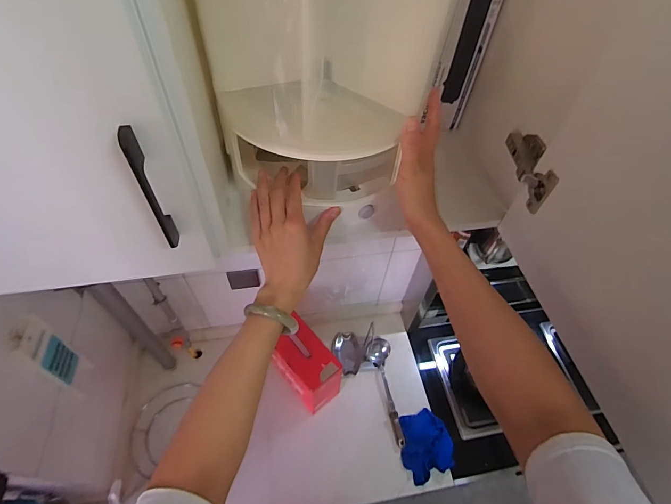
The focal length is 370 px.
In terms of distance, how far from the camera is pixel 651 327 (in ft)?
1.254

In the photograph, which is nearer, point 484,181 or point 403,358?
point 484,181

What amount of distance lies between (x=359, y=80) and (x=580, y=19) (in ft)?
0.997

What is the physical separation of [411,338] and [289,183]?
3.417ft

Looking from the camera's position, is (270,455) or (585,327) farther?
(270,455)

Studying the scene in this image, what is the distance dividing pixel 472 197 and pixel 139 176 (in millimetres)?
549

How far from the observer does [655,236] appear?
1.380 ft

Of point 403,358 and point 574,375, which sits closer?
point 574,375

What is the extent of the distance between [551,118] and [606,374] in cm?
35.6

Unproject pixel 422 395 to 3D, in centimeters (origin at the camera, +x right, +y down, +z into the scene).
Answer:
(29.3, 48.4, 124.8)

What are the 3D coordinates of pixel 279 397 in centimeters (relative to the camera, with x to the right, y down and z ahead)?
(-18.2, 47.5, 120.5)

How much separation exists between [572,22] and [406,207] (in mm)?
335

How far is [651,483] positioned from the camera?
0.366 metres

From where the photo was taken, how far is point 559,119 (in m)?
0.528

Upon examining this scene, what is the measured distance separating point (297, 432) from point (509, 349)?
96.2cm

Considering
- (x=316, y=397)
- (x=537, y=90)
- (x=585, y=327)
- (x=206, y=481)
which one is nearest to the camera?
(x=206, y=481)

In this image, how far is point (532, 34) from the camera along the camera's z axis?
52.8cm

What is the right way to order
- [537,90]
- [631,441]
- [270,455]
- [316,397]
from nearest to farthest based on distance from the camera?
[631,441], [537,90], [316,397], [270,455]

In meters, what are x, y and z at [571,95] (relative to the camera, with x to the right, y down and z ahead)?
(0.326, -0.216, 0.508)

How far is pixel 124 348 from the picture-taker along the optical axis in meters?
1.136

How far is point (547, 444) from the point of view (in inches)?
12.45

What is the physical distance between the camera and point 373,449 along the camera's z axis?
1.164 meters

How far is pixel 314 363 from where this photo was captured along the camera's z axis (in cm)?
102.4
